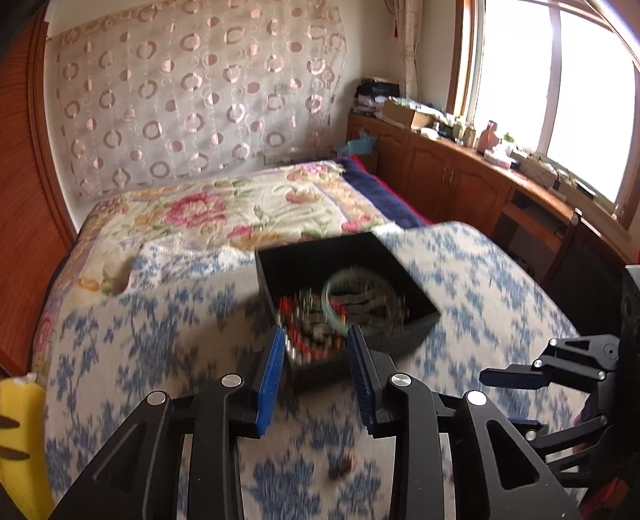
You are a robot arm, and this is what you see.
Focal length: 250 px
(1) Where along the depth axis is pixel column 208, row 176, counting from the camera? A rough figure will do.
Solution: About 179cm
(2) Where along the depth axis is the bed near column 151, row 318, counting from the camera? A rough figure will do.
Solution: About 22cm
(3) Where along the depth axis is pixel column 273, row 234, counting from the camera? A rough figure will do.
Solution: About 83cm
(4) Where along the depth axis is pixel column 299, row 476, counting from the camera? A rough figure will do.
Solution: About 13cm
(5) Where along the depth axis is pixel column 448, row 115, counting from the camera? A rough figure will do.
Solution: About 148cm
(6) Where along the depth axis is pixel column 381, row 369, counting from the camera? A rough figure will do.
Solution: About 8cm
